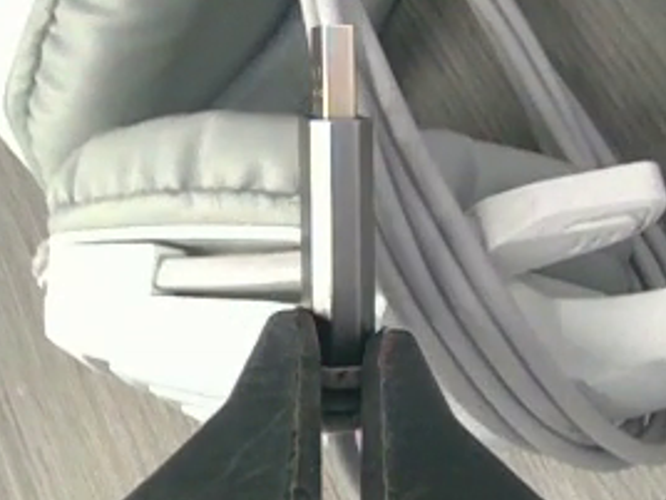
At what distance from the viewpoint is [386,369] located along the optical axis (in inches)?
4.81

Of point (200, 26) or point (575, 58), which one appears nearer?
point (200, 26)

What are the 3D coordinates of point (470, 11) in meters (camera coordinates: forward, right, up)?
(0.256, 0.033, 0.057)

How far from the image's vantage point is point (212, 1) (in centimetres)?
20.4

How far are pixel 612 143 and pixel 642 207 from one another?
0.272 ft

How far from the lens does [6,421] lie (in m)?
0.349

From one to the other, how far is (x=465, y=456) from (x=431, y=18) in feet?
0.602

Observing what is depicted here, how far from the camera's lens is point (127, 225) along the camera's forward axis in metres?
0.184

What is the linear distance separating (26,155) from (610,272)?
0.114 metres

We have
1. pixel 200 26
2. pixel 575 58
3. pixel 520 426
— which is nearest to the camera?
pixel 520 426

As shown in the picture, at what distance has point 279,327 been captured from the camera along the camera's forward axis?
0.139 m

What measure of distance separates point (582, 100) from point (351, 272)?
0.119 meters

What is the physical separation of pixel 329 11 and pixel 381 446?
0.276ft

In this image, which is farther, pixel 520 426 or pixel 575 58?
pixel 575 58

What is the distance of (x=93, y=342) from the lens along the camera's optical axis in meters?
0.192

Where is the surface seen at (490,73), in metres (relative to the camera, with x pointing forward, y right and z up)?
(0.253, 0.038, 0.042)

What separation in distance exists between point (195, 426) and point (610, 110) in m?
0.145

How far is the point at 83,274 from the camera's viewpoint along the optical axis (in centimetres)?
19.2

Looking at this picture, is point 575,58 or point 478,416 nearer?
point 478,416

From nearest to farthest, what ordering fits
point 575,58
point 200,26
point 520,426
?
point 520,426, point 200,26, point 575,58

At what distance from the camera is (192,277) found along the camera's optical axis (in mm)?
177

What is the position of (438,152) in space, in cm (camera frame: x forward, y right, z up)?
(17.6, 1.8, 1.6)

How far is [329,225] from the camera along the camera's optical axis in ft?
0.456
